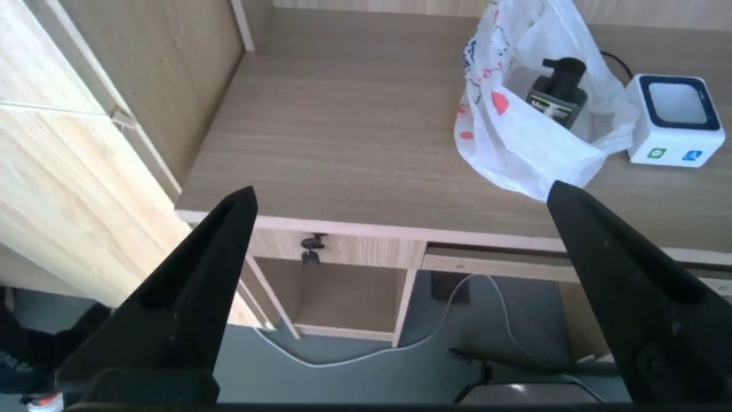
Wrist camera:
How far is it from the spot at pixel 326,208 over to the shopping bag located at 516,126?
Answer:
Roughly 23.3 cm in a straight line.
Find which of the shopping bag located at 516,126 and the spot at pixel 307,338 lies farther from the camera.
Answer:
I think the spot at pixel 307,338.
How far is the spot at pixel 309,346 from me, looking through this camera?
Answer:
Somewhere near 102.6 cm.
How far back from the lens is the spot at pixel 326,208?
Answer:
44.7 cm, roughly.
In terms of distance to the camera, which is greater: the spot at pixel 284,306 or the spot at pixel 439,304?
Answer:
The spot at pixel 439,304, it's more distant.
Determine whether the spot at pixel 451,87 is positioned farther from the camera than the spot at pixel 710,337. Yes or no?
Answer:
yes
